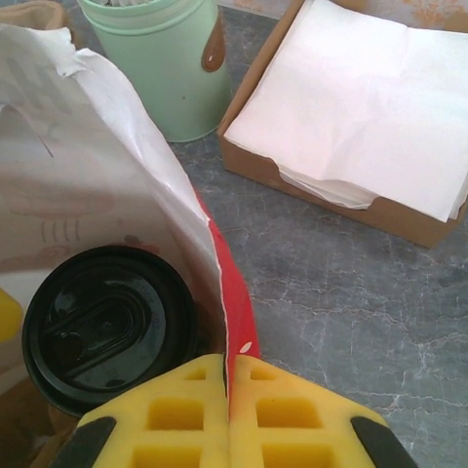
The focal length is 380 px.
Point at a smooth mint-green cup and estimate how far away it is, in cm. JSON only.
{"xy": [165, 43], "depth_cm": 29.1}
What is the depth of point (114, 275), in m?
0.188
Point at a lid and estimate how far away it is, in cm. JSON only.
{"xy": [111, 322], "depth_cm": 18.1}
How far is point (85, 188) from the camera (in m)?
0.170
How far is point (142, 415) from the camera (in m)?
0.066
